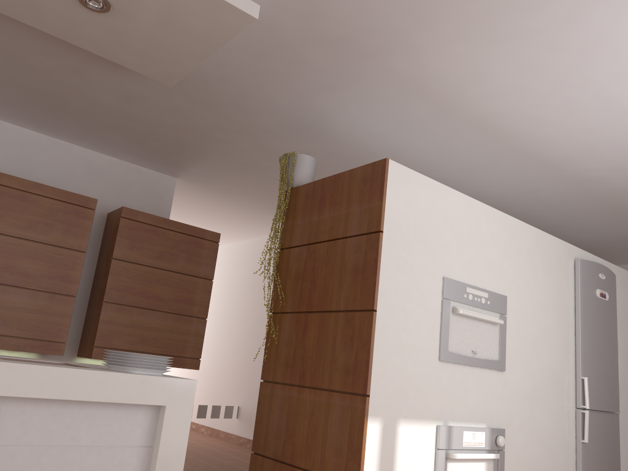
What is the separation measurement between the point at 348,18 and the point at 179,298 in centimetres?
284

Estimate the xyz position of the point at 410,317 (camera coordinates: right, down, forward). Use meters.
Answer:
(0.50, 0.42, 2.80)

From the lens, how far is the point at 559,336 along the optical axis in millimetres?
3715

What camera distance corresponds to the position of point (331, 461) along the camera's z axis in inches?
103

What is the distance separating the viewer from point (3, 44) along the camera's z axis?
10.3ft

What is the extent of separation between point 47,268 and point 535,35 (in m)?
3.49

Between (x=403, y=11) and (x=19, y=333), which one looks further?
(x=19, y=333)

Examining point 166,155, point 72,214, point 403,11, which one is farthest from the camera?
point 166,155

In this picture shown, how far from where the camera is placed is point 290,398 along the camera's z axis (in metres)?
2.97

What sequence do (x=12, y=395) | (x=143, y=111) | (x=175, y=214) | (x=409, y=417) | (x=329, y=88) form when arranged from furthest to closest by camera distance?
(x=175, y=214) > (x=143, y=111) > (x=329, y=88) > (x=409, y=417) > (x=12, y=395)

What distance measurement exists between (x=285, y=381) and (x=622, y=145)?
258cm

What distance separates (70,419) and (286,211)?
1872mm

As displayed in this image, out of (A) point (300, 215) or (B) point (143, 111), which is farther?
(B) point (143, 111)

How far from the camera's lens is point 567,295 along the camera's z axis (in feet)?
12.7

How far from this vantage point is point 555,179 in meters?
4.13

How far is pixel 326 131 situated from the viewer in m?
3.76

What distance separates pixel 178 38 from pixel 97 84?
112 cm

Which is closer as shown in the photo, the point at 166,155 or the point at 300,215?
the point at 300,215

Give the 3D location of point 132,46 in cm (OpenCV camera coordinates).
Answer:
(-92, -95, 274)

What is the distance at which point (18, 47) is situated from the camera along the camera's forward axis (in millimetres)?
3138

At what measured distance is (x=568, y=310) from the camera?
384 cm

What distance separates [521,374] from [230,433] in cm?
404

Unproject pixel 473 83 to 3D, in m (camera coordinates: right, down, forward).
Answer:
(0.87, -0.83, 2.98)
